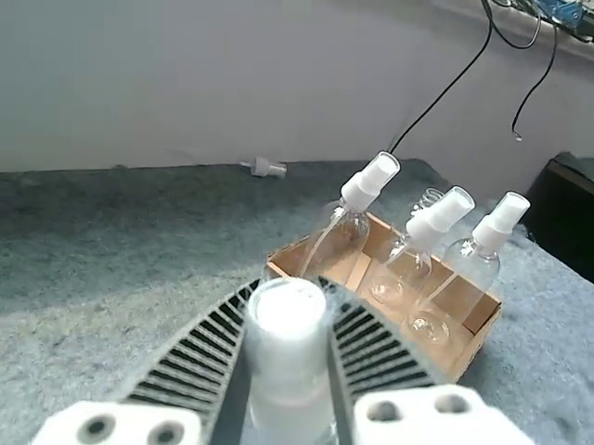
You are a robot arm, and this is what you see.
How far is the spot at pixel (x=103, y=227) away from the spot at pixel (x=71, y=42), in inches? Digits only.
6.1
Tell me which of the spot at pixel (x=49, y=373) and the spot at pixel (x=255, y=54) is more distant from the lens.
spot at pixel (x=255, y=54)
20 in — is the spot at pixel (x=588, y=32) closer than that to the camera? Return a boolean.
False
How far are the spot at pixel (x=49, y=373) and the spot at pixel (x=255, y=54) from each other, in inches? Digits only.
13.7
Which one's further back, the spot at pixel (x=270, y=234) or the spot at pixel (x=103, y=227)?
spot at pixel (x=270, y=234)
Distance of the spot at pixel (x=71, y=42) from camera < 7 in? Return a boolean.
False
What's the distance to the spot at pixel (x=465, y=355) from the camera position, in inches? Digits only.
13.1
